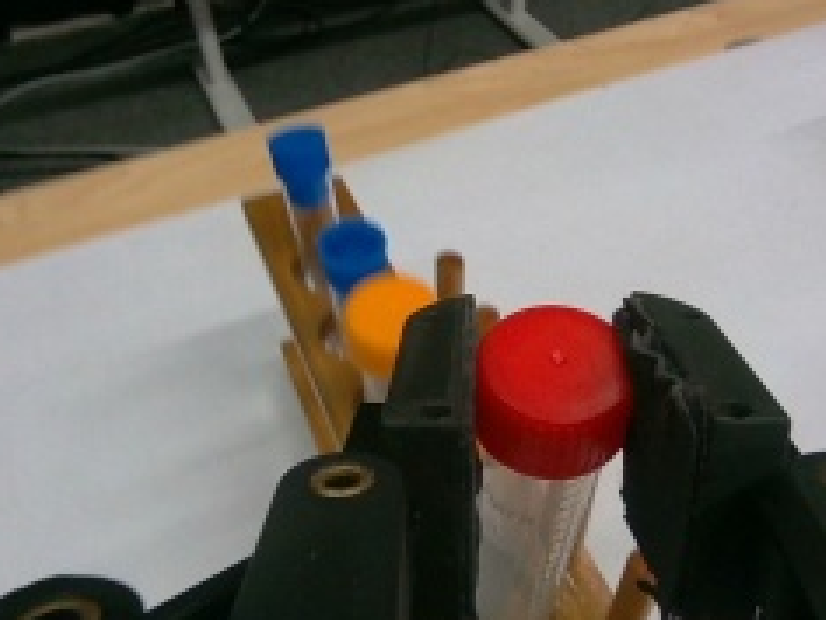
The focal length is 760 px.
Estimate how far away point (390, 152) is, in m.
0.43
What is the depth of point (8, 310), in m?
0.34
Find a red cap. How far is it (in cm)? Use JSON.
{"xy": [554, 397], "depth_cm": 8.7}
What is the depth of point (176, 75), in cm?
174.5
